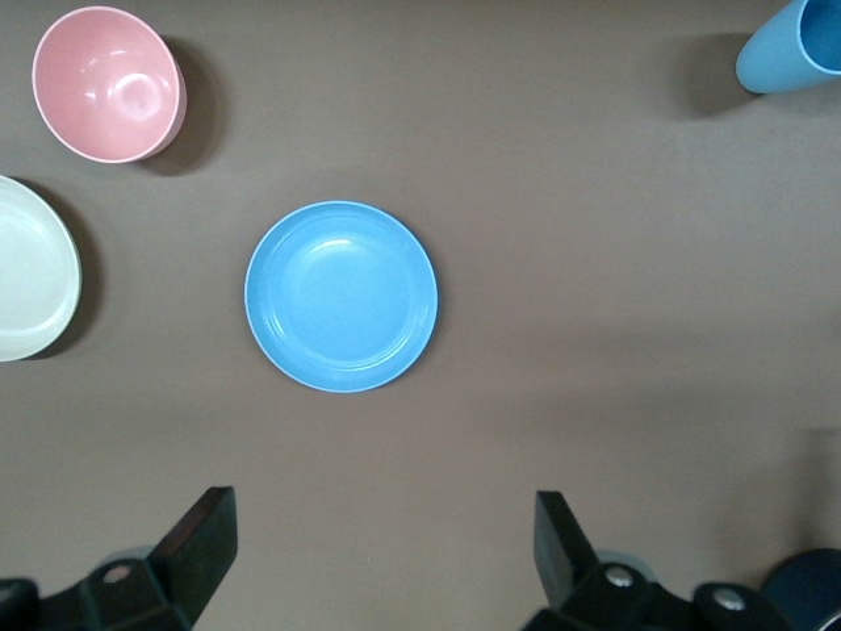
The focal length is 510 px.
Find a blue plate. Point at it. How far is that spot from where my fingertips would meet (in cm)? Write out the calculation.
Where the fingertips would meet: pixel (390, 502), depth ≈ 16.4 cm
Blue plate: pixel (342, 296), depth ≈ 53.8 cm
Forward = object depth - fingertip depth = 53.8 - 16.4 = 37.4 cm
Right of the fingertips ≈ -7.5 cm
Down from the fingertips ≈ -8.2 cm
Distance = √(forward² + right² + down²) = √(37.4² + (-7.5)² + (-8.2)²) = 39.0 cm
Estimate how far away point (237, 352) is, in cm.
55.7
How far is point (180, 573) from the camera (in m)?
0.116
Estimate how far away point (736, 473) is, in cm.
56.6
